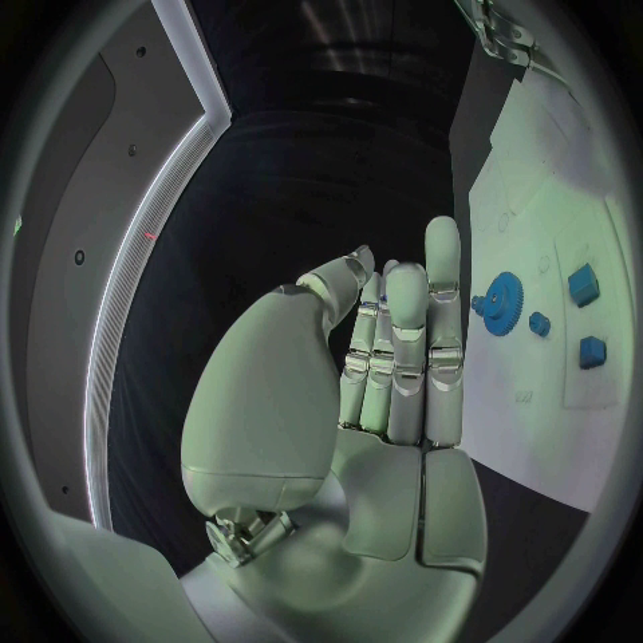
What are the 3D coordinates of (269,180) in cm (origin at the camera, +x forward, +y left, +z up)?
(70.2, 24.4, 51.4)

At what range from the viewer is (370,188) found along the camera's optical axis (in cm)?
60.4

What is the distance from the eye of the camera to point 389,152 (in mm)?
621

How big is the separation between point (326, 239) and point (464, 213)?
0.428 m

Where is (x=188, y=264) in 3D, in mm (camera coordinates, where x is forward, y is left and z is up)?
(728, 671, 227)

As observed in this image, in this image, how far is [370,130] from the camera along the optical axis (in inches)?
25.96

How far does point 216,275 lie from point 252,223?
0.764ft

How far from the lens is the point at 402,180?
0.588 meters

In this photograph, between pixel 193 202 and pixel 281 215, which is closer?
pixel 281 215

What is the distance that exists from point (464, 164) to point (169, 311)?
123.7cm

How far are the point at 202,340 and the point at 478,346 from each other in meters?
0.840

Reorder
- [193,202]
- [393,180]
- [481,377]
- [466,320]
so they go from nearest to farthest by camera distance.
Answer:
[481,377] → [466,320] → [393,180] → [193,202]

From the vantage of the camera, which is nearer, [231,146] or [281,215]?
[281,215]

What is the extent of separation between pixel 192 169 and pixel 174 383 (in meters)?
1.142

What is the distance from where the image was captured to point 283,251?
24.61 inches

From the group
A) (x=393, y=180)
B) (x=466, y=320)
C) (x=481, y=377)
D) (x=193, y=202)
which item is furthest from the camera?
(x=193, y=202)

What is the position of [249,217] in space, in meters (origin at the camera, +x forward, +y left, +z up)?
(0.686, 0.316, 0.356)

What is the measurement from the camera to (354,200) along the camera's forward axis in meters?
0.606

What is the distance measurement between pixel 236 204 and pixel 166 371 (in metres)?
0.725

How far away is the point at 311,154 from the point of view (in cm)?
68.4

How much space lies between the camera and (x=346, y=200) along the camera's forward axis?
2.008 feet

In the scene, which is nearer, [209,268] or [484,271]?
[484,271]

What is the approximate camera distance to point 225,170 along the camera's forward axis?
2.618 feet
